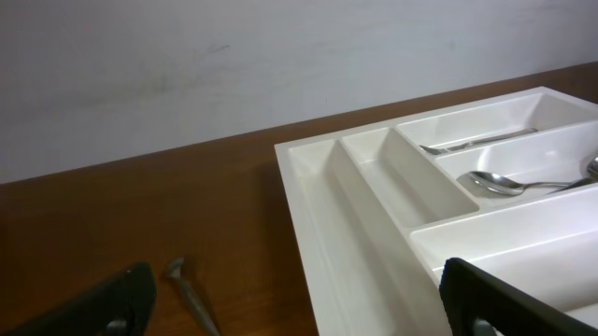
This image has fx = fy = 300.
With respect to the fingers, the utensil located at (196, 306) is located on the left.
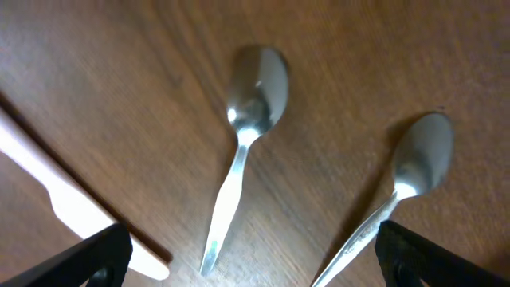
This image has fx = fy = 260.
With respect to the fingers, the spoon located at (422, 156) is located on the right.
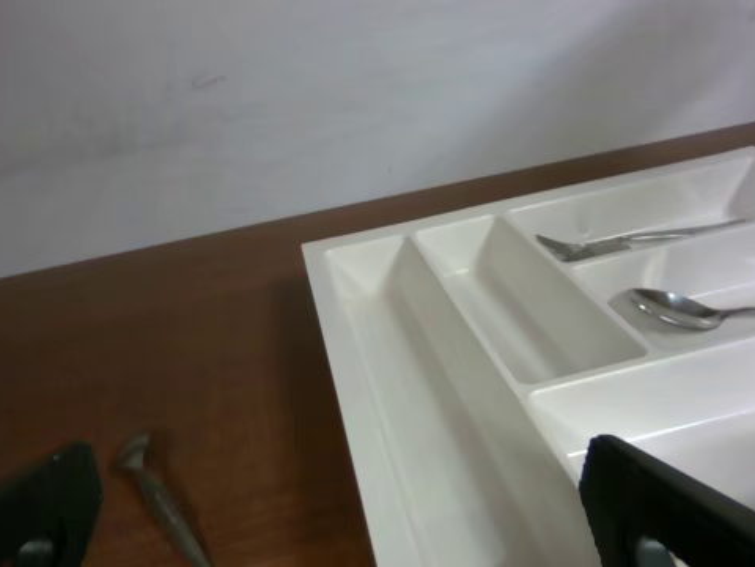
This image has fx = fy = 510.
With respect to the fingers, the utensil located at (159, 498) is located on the left.
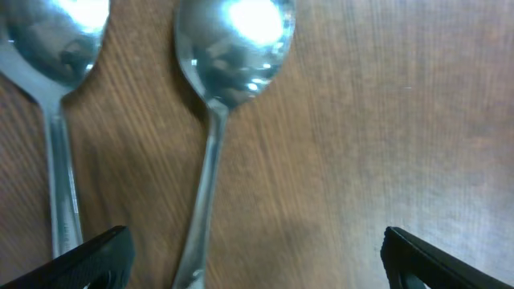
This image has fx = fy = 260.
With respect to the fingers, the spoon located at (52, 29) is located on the left.
